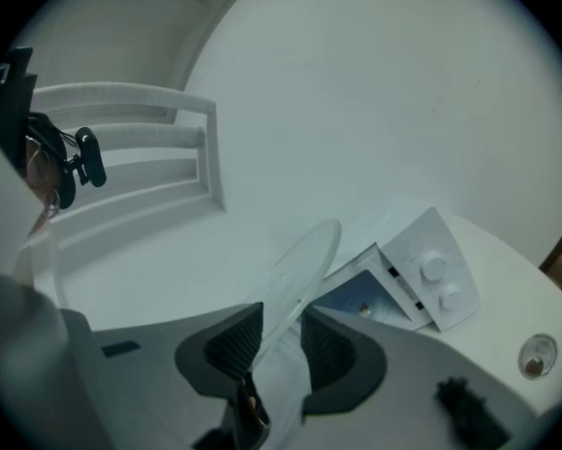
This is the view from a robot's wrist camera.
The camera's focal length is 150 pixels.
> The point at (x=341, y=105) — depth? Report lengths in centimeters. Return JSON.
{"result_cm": 44.3}
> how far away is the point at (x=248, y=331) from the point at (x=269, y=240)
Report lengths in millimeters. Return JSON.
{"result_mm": 731}
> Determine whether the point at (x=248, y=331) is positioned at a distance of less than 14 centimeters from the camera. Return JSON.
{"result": true}
